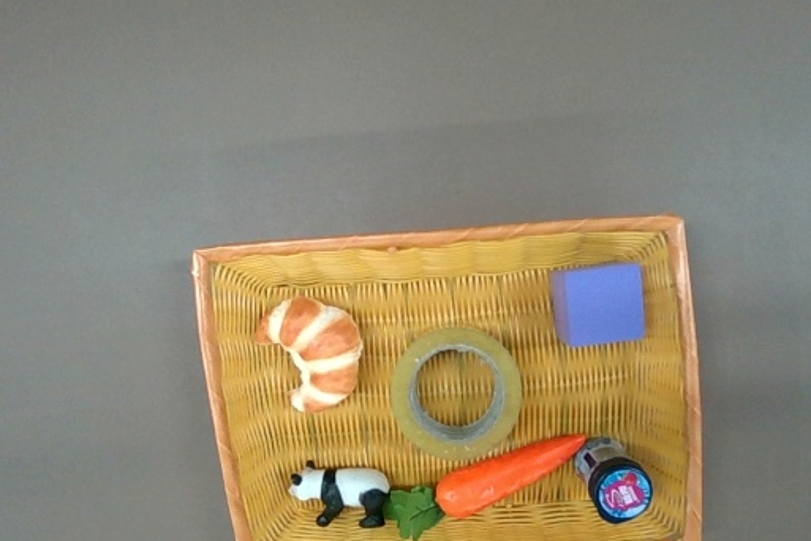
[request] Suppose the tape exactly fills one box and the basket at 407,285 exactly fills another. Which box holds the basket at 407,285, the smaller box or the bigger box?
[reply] the bigger box
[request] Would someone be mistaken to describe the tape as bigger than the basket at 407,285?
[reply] yes
